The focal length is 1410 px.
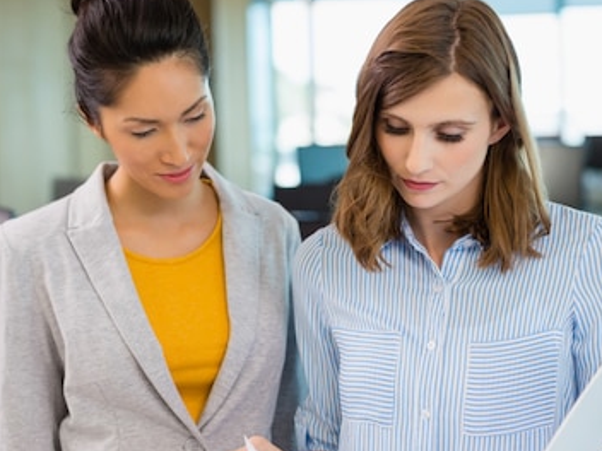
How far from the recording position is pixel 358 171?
1769 millimetres

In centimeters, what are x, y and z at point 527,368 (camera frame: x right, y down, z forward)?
(27, 17, 166)

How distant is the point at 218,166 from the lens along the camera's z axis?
10.6 meters

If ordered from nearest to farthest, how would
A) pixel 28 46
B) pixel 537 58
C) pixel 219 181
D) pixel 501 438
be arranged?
pixel 501 438, pixel 219 181, pixel 28 46, pixel 537 58

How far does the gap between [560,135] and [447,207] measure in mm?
9871

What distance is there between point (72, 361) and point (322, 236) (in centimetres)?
36

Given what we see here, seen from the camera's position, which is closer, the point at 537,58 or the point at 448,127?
the point at 448,127

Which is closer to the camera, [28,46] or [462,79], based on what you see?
[462,79]

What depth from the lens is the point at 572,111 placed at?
11672mm

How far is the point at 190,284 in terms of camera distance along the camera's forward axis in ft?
6.29

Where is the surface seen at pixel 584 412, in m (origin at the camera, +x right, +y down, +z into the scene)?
(0.29, 0.19, 1.43)

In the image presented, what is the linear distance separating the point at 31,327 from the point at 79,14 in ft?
1.46

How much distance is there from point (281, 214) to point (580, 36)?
10015 millimetres

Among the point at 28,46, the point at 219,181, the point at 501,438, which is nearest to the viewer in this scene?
the point at 501,438

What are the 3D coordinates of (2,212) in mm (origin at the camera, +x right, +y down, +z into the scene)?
(-637, -27, 3025)

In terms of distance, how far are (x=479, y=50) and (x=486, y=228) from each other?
0.73 ft

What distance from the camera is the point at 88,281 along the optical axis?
186 centimetres

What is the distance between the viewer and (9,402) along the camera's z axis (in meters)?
1.84

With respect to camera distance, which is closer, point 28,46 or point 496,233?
point 496,233

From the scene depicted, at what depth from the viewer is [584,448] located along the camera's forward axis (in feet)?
4.97

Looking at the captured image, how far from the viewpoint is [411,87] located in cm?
167

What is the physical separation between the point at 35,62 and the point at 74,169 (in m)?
0.83

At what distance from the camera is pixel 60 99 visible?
8.88m
